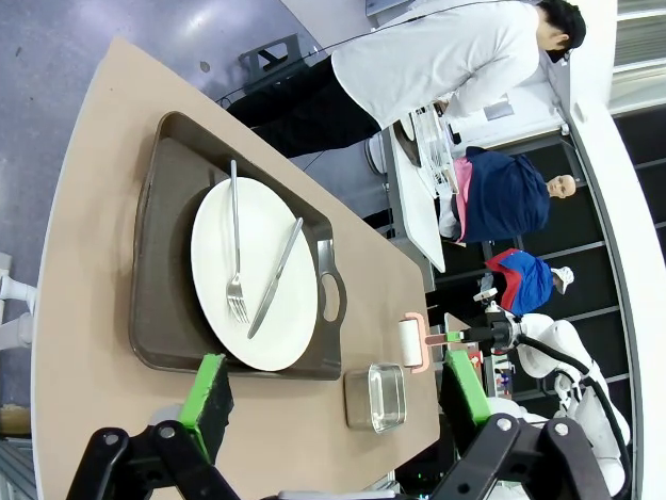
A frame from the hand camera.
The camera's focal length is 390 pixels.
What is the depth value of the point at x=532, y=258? 296.4 centimetres
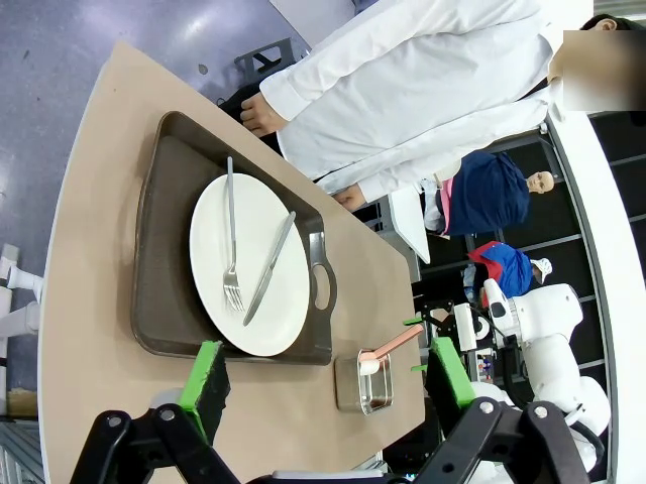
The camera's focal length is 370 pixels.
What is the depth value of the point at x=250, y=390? 45.6 centimetres
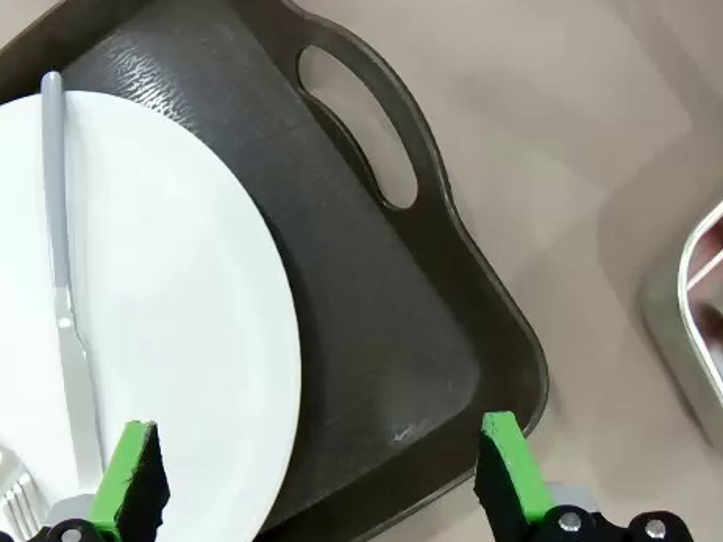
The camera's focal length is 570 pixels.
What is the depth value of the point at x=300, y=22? 22.9 centimetres
